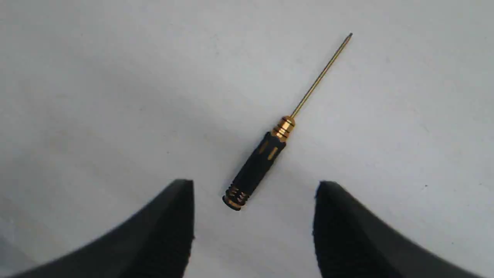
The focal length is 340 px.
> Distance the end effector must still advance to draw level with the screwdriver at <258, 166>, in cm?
I'd say 14.1 cm.
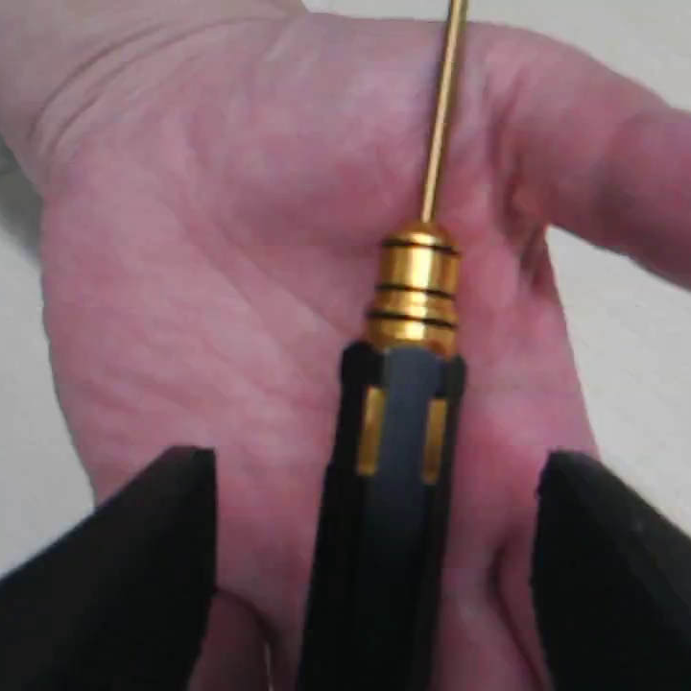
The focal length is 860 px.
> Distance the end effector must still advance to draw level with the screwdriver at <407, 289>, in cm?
I'd say 0.8 cm.
